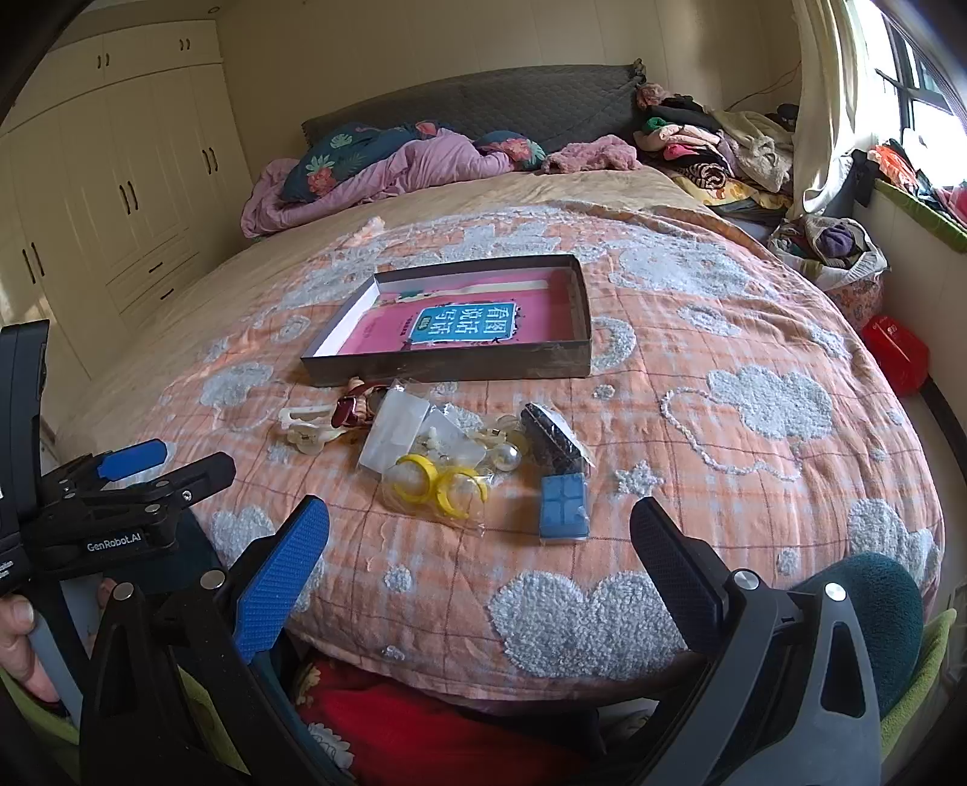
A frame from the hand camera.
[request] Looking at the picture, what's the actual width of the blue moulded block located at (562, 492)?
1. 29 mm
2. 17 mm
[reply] 1. 29 mm
